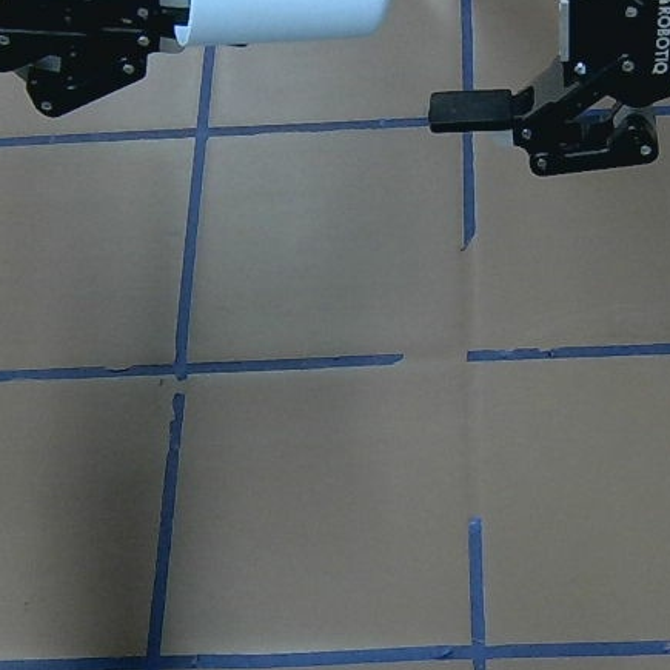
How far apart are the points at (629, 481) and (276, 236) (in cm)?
37.1
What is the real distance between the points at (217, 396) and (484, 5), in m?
0.46
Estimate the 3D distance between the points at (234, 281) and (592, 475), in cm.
34.7
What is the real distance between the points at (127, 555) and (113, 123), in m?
0.41
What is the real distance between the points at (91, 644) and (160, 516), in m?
0.11
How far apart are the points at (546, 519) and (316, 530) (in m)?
0.18
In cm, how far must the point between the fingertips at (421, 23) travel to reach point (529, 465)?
44.6
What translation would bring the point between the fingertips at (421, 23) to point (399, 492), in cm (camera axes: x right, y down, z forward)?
-2.6, 24.2, 37.7
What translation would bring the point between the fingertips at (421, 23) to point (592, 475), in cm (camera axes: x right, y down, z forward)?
12.3, 22.9, 37.5
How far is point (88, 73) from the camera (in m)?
0.49
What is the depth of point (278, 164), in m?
0.98
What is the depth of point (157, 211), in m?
0.96
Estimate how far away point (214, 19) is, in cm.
42.8
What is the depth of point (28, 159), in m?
0.99
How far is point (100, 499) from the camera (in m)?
0.85
